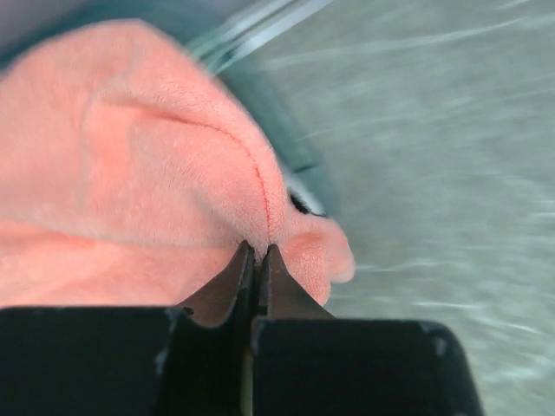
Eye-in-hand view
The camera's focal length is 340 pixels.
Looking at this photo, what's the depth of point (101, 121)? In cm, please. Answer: roughly 19.3 cm
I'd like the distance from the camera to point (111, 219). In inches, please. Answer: roughly 7.5 in
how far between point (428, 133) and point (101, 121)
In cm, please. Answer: roughly 31.1 cm
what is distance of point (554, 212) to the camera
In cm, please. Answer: roughly 38.7 cm
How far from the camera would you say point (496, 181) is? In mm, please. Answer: roughly 373 mm
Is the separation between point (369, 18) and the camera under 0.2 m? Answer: no
